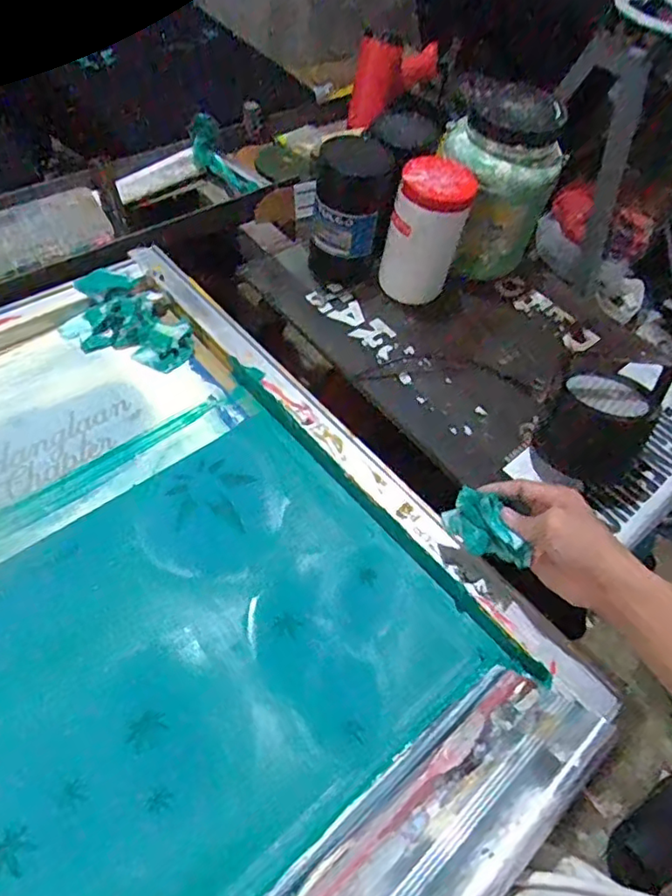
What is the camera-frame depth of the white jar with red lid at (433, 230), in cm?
75.0
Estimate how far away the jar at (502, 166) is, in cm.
75.6
